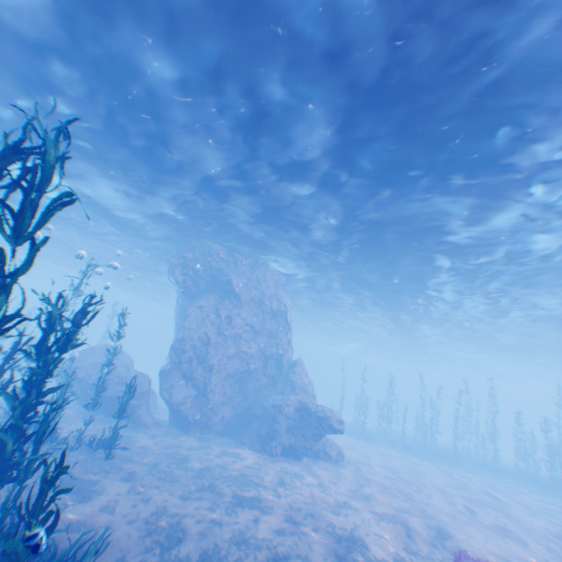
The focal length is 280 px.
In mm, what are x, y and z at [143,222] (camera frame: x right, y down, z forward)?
(-10179, -4325, 20812)

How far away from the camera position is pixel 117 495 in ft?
27.1

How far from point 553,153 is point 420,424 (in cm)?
3344

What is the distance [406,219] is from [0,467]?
637 inches

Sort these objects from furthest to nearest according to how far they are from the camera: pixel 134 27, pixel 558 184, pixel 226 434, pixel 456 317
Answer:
pixel 456 317, pixel 226 434, pixel 558 184, pixel 134 27

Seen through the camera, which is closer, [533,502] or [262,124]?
[262,124]

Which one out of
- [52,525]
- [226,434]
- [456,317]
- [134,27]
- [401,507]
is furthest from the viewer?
[456,317]

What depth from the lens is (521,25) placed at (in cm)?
652

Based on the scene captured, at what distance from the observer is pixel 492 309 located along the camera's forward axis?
75.3 ft

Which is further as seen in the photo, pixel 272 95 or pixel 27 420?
pixel 272 95

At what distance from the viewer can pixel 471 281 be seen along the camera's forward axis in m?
19.0

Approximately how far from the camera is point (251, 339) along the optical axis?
20.5 metres

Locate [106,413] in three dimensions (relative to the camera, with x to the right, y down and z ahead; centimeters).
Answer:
(-1024, 776, 1650)

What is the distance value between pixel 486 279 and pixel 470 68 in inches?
582

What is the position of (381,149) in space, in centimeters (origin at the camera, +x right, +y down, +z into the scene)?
(377, -492, 1054)

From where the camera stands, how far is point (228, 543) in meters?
7.15

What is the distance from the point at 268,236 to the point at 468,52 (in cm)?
1331

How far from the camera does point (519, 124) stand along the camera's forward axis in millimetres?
8641

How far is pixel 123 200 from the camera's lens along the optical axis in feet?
60.0

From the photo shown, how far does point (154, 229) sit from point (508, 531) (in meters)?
26.0

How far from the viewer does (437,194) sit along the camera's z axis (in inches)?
477

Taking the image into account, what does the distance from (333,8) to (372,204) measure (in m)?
7.95
